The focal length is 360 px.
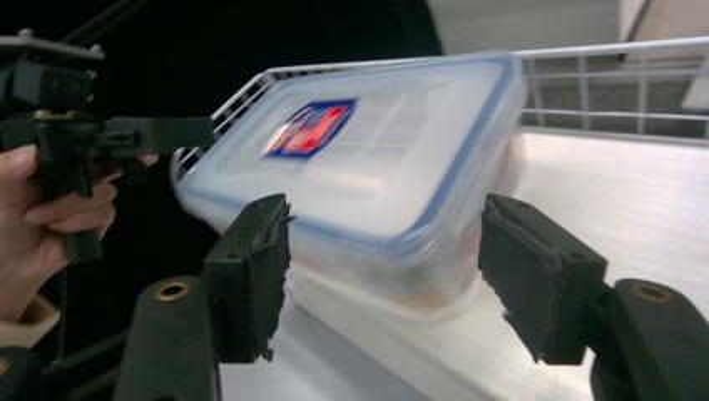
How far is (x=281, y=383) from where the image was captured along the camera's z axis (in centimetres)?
42.4

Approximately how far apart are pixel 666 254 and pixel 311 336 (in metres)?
0.375

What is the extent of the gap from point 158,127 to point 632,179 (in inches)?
17.85

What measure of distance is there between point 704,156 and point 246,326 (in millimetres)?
489

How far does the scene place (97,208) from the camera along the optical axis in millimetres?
274

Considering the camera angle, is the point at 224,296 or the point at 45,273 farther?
the point at 45,273

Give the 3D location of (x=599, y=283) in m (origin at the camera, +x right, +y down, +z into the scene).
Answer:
(0.047, 0.016, 0.068)

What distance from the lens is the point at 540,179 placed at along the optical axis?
0.438 m

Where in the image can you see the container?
(368, 157)

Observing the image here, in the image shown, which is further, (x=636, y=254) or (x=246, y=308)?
(x=636, y=254)

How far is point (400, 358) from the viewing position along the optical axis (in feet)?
1.233

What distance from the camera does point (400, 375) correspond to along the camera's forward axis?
14.39 inches

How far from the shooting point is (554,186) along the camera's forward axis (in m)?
0.423

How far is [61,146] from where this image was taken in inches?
8.56

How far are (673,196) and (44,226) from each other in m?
0.549

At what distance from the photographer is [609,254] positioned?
0.349m

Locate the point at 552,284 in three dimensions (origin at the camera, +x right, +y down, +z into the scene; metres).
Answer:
(0.039, 0.017, 0.071)

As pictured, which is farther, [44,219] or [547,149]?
[547,149]
